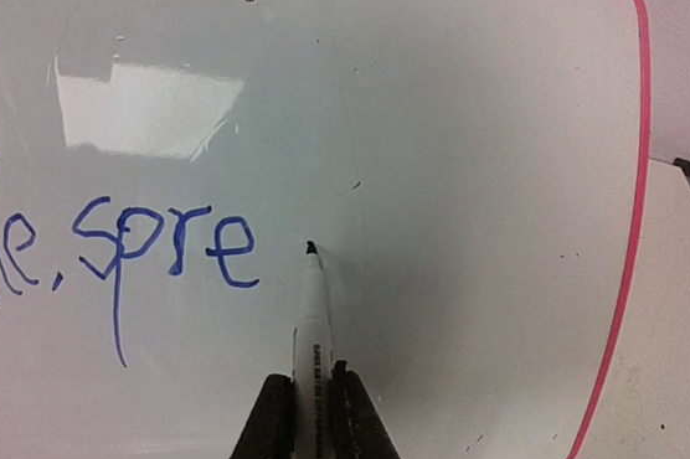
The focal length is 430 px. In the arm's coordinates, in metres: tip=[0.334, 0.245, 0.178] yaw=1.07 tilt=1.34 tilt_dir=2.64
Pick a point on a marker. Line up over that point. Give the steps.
Marker: pixel (314, 455)
Where the gripper would land: (319, 391)
Error right in the picture ≈ -0.001 m
Error up in the picture ≈ -0.019 m
Picture right, in the arm's axes = (cos(yaw), sin(yaw)) = (cos(1.07), sin(1.07)) = (0.480, 0.877)
Picture up, in the arm's axes = (-sin(yaw), cos(yaw)) = (-0.877, 0.480)
Move = error right × picture right + error up × picture up = -0.001 × (0.480, 0.877) + (-0.019) × (-0.877, 0.480) = (0.016, -0.010) m
New position = tip + move = (0.334, 0.245) + (0.016, -0.010) = (0.350, 0.235) m
Length of the move = √(0.016² + (-0.010)²) = 0.019 m
Already lined up (within 0.02 m)? 0.019 < 0.02, so yes
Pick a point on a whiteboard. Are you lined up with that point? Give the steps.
Whiteboard: pixel (168, 111)
Where the gripper would land: (319, 391)
Error right in the picture ≈ -0.046 m
Error up in the picture ≈ 0.073 m
Picture right, in the arm's axes = (cos(yaw), sin(yaw)) = (cos(1.07), sin(1.07)) = (0.480, 0.877)
Picture up, in the arm's axes = (-sin(yaw), cos(yaw)) = (-0.877, 0.480)
Move = error right × picture right + error up × picture up = -0.046 × (0.480, 0.877) + 0.073 × (-0.877, 0.480) = (-0.086, -0.005) m
New position = tip + move = (0.334, 0.245) + (-0.086, -0.005) = (0.248, 0.240) m
Length of the move = √((-0.086)² + (-0.005)²) = 0.086 m
Lined up (within 0.02 m)? 0.086 ≥ 0.02, so no
